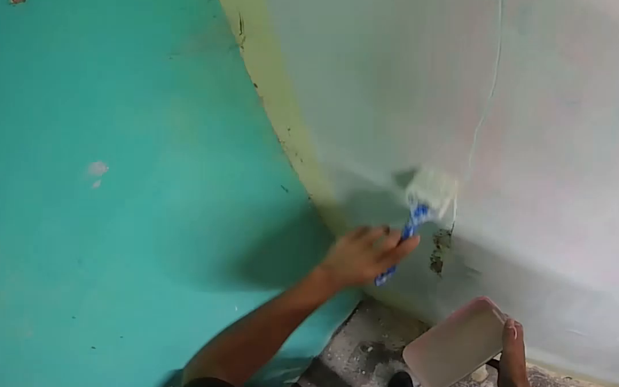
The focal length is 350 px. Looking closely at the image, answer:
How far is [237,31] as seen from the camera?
1.584ft

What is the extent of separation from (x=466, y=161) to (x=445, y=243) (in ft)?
0.945

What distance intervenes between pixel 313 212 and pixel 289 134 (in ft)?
1.073

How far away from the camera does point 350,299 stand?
1.575 metres

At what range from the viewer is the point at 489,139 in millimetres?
366

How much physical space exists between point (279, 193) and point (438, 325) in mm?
434

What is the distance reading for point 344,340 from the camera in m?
1.553

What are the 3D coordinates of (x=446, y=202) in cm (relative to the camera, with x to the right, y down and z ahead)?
(19.1, 1.4, 46.8)

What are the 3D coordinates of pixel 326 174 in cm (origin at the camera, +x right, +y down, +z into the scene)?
(3.6, -3.9, 74.0)

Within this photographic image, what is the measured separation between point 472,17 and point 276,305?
44.3 centimetres

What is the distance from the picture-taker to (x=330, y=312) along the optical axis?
4.778ft

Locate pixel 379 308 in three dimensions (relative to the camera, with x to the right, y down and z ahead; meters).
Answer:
(0.307, 0.542, 1.574)

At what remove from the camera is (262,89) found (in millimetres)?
610

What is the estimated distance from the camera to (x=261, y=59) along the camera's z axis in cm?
53.2

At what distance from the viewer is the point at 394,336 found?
4.936ft

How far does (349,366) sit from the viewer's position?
1.494 meters
